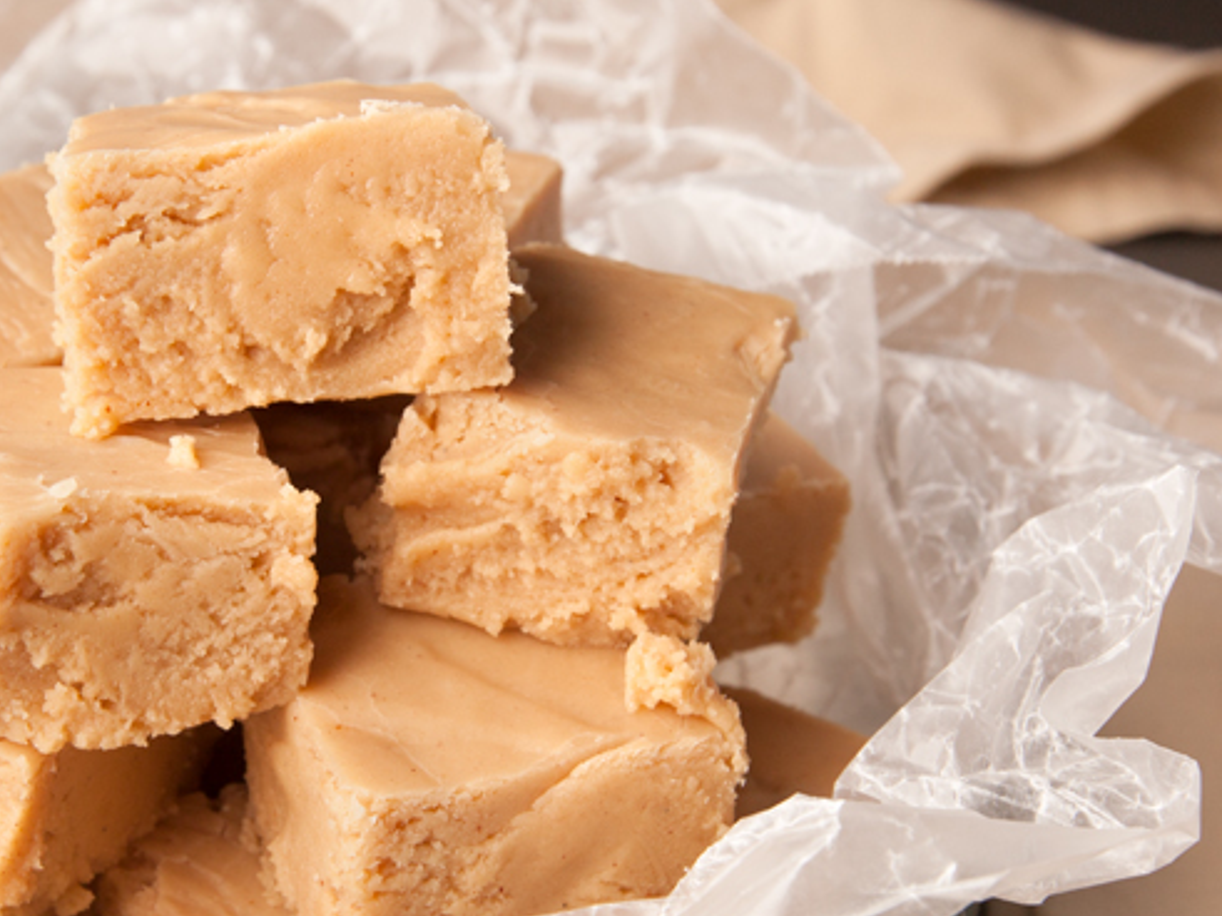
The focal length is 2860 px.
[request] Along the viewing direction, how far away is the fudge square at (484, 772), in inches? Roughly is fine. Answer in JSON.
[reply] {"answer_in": 12}
